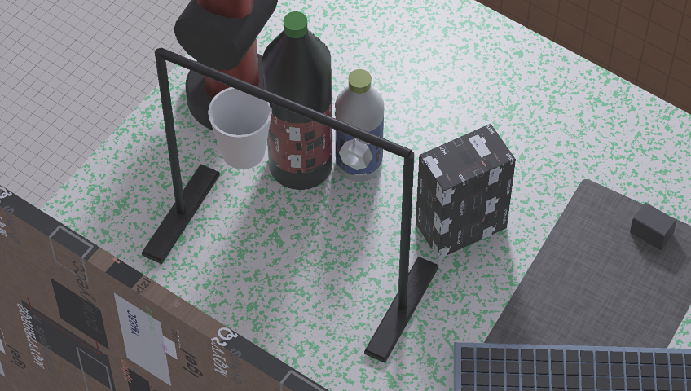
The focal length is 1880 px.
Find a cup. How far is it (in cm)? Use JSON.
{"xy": [240, 127], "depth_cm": 228.7}
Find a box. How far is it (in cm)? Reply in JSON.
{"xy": [464, 191], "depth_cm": 239.6}
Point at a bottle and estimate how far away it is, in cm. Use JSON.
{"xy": [362, 115], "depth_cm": 245.7}
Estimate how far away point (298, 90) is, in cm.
237.9
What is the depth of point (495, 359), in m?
2.405
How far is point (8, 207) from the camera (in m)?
1.924
